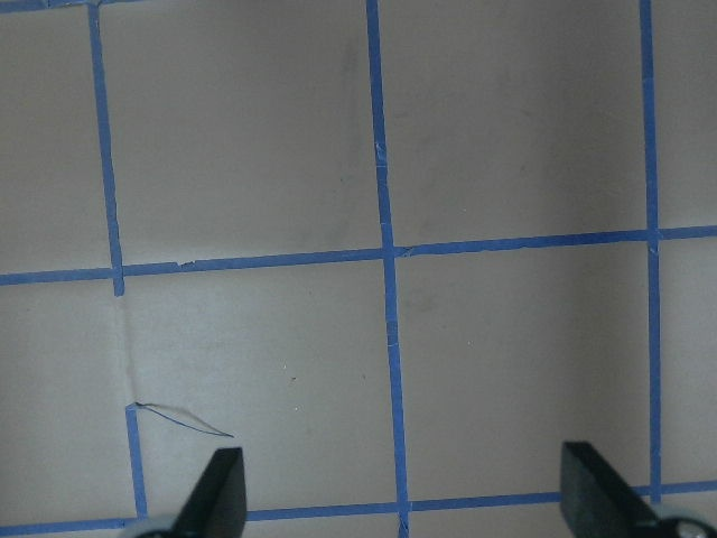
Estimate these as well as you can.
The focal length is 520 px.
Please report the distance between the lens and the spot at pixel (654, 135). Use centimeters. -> 46.1 cm
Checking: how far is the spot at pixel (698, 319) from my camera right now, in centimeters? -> 47.5 cm
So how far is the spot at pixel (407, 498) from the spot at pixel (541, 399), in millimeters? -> 156 mm
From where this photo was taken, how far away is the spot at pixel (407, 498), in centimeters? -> 49.2 cm
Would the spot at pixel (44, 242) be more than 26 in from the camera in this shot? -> no
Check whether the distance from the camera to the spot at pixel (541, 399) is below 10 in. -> no
